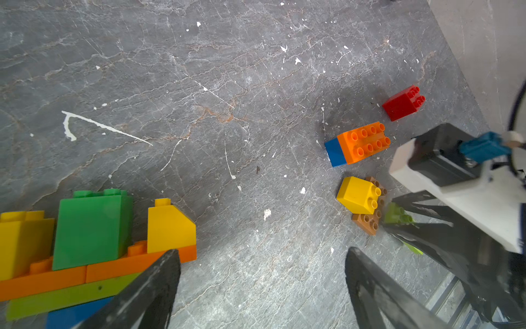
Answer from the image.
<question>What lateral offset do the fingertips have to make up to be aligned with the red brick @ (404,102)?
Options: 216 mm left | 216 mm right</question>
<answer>216 mm right</answer>
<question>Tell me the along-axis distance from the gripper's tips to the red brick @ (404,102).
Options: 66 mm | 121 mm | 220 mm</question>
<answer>220 mm</answer>
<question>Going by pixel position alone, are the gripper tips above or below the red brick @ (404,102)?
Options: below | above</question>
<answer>below</answer>
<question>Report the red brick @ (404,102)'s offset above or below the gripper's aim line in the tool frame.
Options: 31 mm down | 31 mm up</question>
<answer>31 mm up</answer>
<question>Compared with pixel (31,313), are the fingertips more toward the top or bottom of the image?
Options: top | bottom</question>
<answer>top</answer>
